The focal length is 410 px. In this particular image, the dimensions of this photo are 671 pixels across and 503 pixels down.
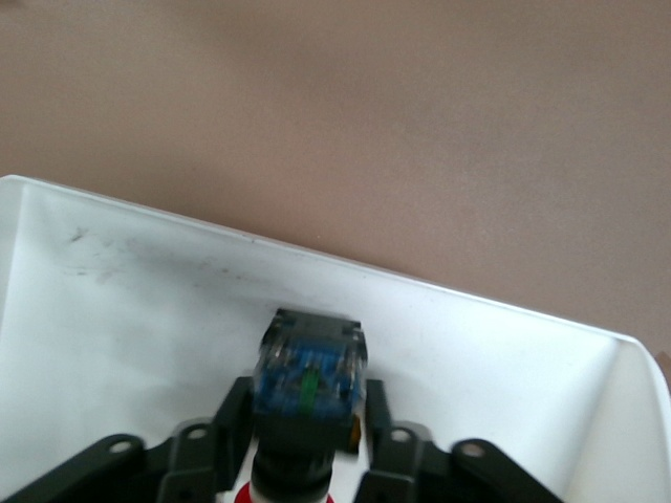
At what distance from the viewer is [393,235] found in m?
0.302

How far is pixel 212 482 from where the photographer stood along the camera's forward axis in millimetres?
91

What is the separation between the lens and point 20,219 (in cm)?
17.1

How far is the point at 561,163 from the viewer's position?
28.8 centimetres

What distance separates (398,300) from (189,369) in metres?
0.089

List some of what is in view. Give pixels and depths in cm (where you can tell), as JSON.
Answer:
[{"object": "red button", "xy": [244, 495]}, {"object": "drawer", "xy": [126, 303], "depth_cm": 17.2}]

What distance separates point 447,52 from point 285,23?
0.117 meters

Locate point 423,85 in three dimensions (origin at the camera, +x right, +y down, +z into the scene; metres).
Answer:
(0.060, -0.119, 0.287)

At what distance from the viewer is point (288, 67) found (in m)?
0.292

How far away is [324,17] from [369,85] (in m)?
0.057

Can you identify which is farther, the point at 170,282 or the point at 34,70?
the point at 34,70

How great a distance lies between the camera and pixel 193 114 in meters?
0.301

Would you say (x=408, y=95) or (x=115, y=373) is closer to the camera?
(x=115, y=373)

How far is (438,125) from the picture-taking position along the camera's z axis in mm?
290

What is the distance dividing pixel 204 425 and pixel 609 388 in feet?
0.478

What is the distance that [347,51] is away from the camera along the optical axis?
0.288 m

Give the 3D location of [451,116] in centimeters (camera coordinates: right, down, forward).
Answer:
(8.1, -9.7, 28.9)
